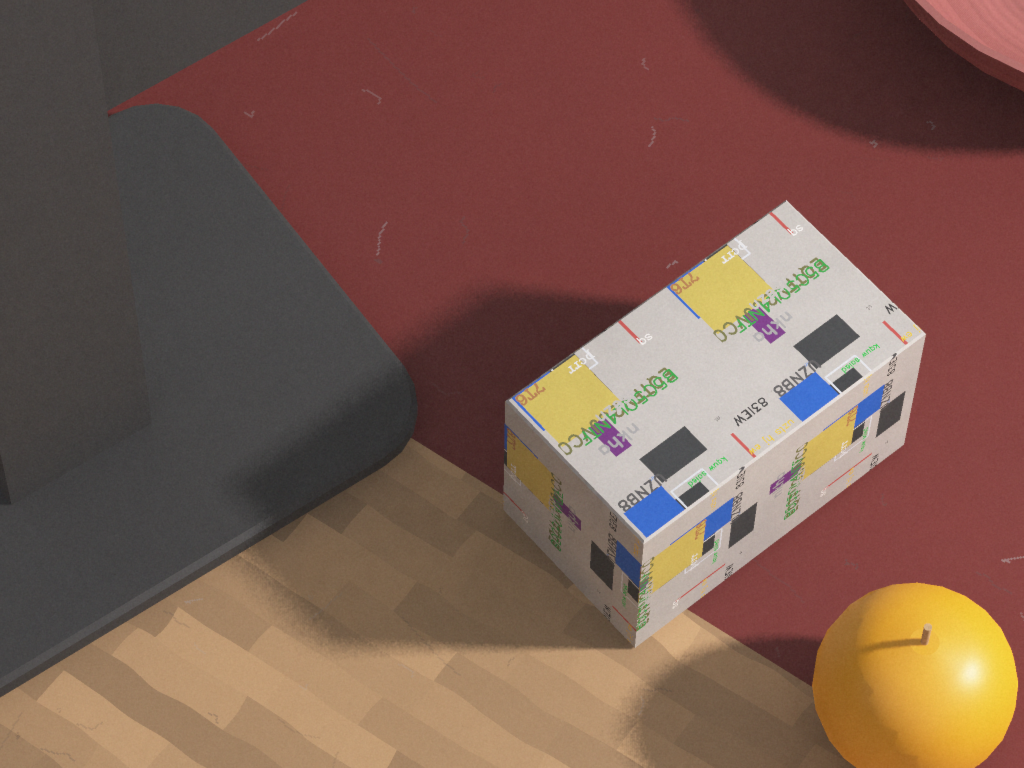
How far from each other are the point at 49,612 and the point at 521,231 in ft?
0.720

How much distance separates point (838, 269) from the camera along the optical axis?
122.0 cm

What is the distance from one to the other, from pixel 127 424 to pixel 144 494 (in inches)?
0.96

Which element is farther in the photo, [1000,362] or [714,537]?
[1000,362]

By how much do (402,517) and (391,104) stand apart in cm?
16.8

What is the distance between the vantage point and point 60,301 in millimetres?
1168

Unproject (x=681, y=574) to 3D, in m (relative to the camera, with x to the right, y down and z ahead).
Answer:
(0.055, 0.061, 1.211)

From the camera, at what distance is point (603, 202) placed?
1.321 metres

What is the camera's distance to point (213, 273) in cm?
129.2

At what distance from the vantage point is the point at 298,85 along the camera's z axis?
1.345 metres

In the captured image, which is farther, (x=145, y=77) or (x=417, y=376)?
(x=417, y=376)

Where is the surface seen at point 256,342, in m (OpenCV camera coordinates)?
(-0.087, -0.014, 1.278)

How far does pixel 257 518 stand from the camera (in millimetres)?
1243

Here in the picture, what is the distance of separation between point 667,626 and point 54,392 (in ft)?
0.702

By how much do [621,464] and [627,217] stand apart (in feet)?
0.523

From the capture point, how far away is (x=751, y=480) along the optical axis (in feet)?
3.918

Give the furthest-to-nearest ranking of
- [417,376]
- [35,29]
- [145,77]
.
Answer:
[417,376] > [145,77] > [35,29]

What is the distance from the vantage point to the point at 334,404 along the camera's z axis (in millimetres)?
1265

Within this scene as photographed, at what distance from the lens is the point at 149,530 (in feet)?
4.069

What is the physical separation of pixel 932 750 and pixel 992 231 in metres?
0.228

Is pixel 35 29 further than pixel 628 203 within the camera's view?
No

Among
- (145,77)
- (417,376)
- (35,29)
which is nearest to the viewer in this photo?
(35,29)

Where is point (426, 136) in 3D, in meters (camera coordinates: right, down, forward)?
(-0.030, -0.088, 1.335)
